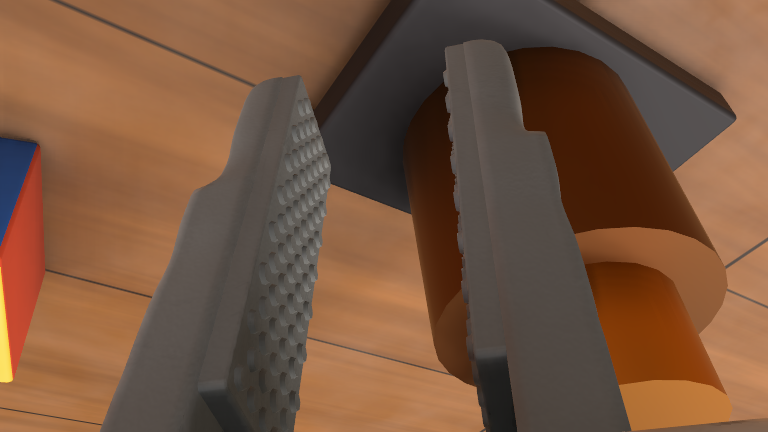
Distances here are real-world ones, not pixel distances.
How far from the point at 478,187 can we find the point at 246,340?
0.116 ft

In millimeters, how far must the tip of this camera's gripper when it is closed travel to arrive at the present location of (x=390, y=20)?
57

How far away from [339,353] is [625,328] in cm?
20.9

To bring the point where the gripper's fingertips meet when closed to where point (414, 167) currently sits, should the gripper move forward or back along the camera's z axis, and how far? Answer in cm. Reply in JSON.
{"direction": "forward", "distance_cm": 6.3}

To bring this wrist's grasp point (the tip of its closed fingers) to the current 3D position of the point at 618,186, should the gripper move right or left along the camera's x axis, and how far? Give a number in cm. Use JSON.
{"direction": "right", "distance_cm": 5.4}

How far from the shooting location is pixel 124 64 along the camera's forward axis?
0.207 meters

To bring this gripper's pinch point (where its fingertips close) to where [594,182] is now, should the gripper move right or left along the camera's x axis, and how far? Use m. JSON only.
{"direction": "right", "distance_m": 0.049}

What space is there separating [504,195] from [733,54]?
0.179 metres

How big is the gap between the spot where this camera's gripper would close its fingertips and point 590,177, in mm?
56

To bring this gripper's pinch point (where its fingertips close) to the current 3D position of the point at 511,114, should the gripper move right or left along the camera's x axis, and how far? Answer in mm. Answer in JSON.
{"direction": "right", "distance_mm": 19}

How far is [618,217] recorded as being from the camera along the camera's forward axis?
154mm

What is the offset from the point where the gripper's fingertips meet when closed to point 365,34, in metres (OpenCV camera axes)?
(-0.006, -0.025, 0.065)

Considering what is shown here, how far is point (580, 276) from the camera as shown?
0.074 m

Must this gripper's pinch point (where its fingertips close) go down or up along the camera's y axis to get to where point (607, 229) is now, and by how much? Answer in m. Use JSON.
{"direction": "down", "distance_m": 0.032}

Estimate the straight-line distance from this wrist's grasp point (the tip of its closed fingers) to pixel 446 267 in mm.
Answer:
53

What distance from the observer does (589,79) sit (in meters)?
0.192

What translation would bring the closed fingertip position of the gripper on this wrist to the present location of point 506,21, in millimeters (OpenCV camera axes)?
(34, -25, 49)

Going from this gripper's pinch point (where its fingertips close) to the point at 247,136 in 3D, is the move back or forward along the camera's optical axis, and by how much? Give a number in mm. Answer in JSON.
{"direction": "back", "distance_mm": 30}

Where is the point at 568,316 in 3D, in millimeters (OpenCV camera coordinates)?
(19, 10, 70)

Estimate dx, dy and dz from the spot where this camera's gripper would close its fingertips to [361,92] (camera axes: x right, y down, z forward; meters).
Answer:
(-0.007, -0.007, 0.062)
